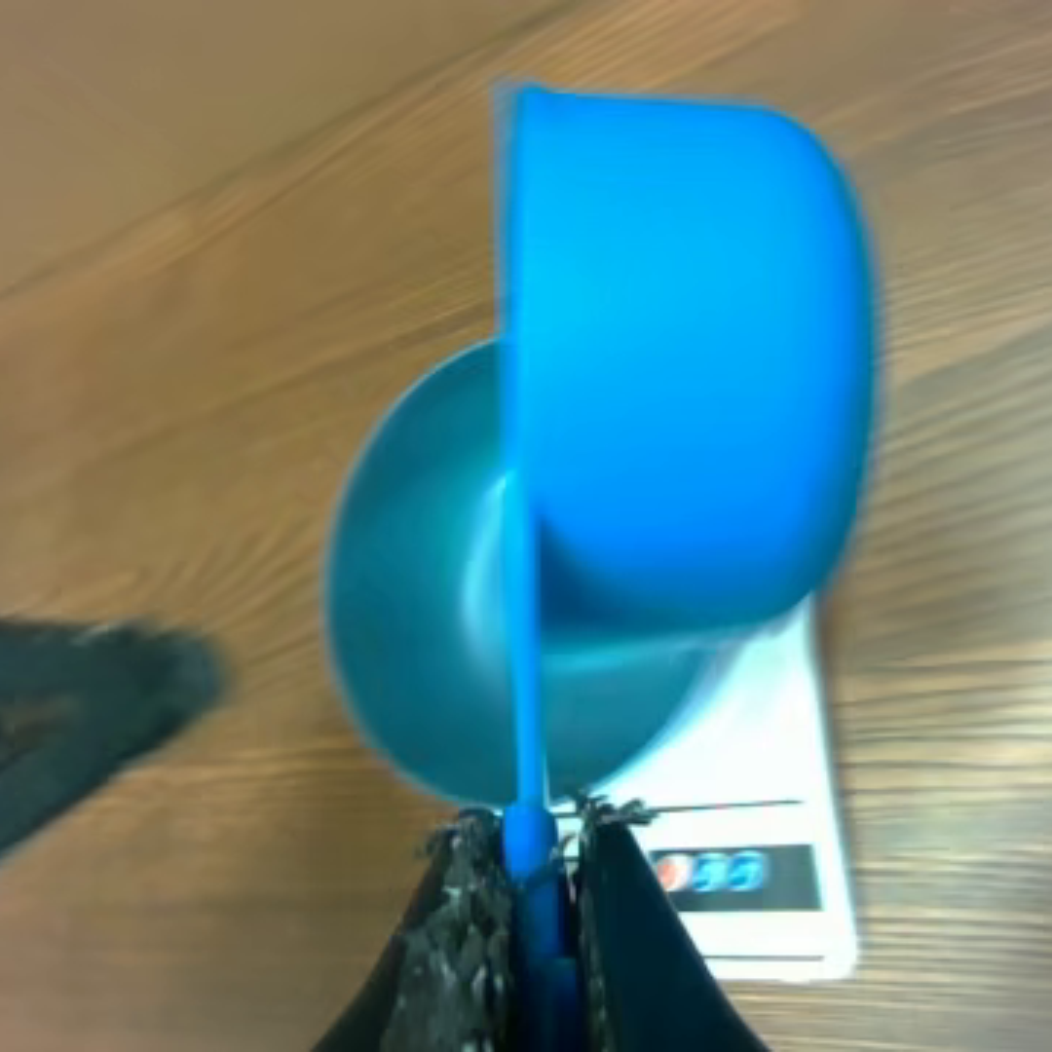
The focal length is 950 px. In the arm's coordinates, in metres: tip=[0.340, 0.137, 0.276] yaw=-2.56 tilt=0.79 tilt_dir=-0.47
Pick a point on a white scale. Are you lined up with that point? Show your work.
White scale: at (734, 775)
Spot straight below the gripper: (928, 785)
Offset right in the picture ~ -0.066 m
Offset up in the picture ~ 0.004 m
Picture right, in the arm's axes = (cos(yaw), sin(yaw)) = (cos(-2.56), sin(-2.56)) = (-0.836, -0.549)
Picture up, in the arm's axes = (-sin(yaw), cos(yaw)) = (0.549, -0.836)
Move = offset right * picture right + offset up * picture up = -0.066 * (-0.836, -0.549) + 0.004 * (0.549, -0.836) = (0.057, 0.033) m
Target = tip + move = (0.340, 0.137) + (0.057, 0.033) = (0.397, 0.170) m
Distance to move = sqrt(0.057**2 + 0.033**2) = 0.066 m
Lined up (within 0.02 m)? 0.066 >= 0.02, so no
